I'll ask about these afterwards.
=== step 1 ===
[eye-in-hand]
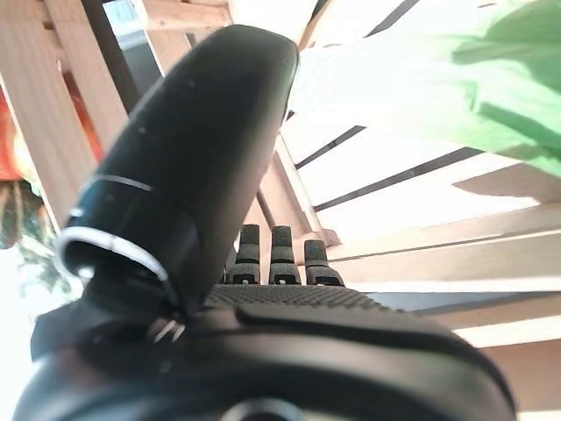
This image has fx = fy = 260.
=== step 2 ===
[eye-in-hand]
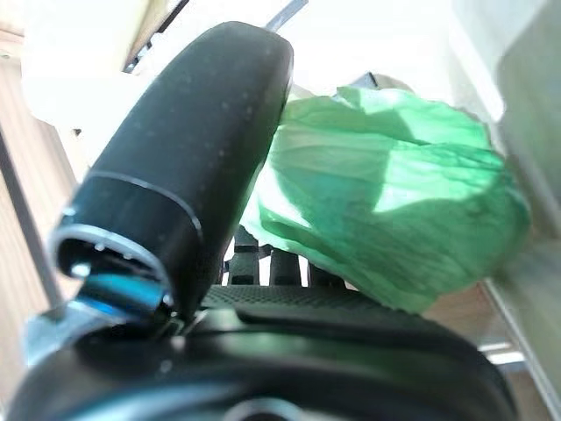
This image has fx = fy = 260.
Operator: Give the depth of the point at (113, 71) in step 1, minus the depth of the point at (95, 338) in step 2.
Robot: 303mm
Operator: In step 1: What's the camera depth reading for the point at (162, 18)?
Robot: 350mm
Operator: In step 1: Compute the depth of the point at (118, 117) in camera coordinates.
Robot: 339mm
